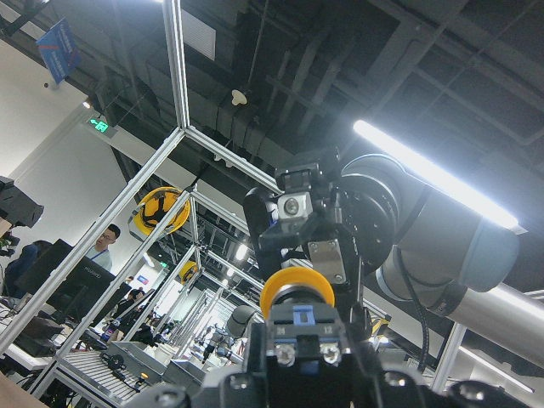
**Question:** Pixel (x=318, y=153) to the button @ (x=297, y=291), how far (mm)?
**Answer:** Close to 110 millimeters.

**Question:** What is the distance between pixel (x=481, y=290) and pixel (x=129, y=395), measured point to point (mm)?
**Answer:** Around 1780 millimeters, point to point.

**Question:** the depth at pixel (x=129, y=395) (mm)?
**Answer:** It's about 1769 millimeters away.

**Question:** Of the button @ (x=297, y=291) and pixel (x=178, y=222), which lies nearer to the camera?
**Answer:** The button @ (x=297, y=291) sits closer.

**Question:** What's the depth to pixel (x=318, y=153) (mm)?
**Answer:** The depth is 259 millimeters.

